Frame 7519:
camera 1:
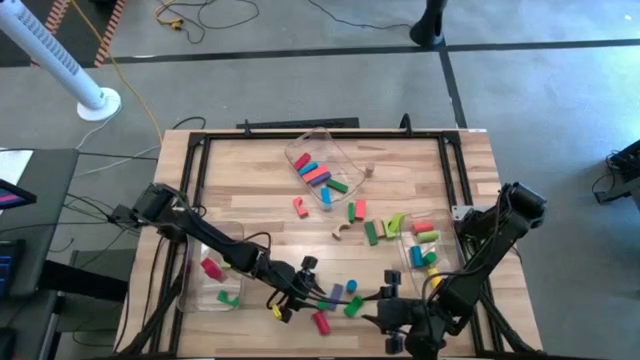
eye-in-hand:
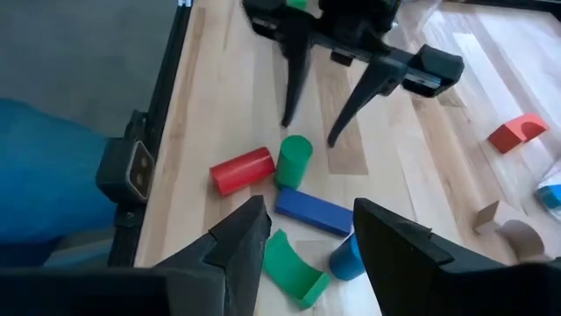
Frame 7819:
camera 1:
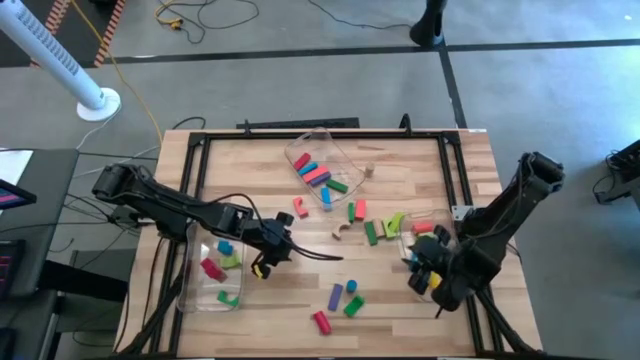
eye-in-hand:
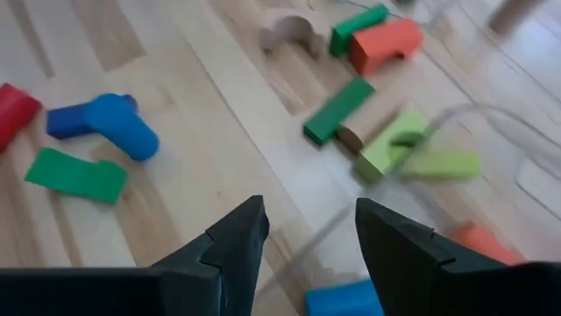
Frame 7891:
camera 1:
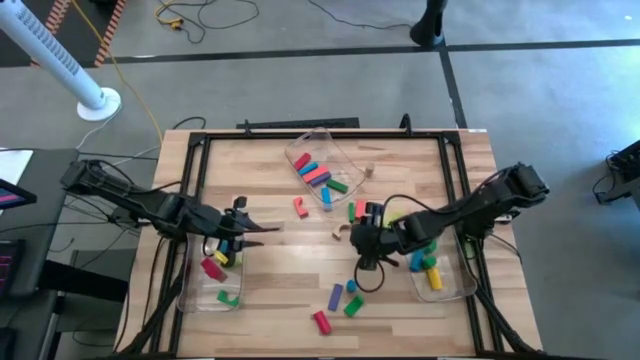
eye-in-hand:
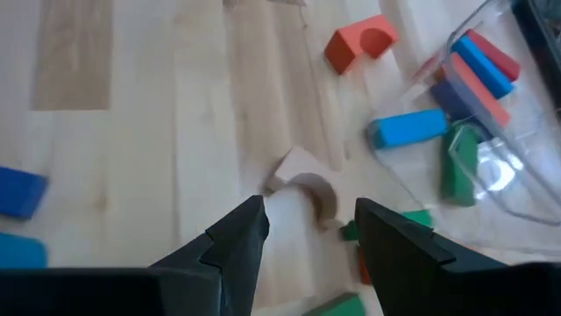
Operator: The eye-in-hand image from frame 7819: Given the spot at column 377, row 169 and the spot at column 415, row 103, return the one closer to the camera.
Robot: The spot at column 377, row 169
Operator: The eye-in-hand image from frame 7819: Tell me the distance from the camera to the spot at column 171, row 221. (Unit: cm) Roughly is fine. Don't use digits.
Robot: Twenty-four centimetres
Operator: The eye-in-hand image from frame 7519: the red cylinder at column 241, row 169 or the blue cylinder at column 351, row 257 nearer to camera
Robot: The blue cylinder
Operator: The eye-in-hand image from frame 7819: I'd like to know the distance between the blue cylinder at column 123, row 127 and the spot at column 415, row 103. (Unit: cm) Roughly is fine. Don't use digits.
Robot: Twenty-six centimetres
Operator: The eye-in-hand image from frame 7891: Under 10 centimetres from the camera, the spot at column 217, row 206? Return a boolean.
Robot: False
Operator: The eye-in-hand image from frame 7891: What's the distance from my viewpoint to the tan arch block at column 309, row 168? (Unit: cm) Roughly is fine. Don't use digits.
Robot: Twenty centimetres
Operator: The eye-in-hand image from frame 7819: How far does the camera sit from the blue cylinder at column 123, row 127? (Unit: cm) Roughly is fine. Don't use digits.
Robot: Twenty-one centimetres
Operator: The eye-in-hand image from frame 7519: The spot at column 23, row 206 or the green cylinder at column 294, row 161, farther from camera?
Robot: The spot at column 23, row 206
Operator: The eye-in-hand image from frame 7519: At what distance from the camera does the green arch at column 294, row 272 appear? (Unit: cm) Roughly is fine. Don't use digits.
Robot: Twenty-five centimetres
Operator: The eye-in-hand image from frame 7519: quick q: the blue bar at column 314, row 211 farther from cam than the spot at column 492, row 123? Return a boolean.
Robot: False
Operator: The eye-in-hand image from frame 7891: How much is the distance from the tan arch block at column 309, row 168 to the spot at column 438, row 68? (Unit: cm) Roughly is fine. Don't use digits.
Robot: Twenty-two centimetres
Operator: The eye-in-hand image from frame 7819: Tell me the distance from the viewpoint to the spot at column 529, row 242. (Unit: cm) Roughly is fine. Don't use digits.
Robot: Twenty-three centimetres
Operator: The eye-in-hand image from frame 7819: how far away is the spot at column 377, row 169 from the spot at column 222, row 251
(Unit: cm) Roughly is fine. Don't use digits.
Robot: Eighteen centimetres
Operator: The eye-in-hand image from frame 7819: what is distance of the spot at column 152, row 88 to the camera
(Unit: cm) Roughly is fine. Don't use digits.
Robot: Twenty-eight centimetres
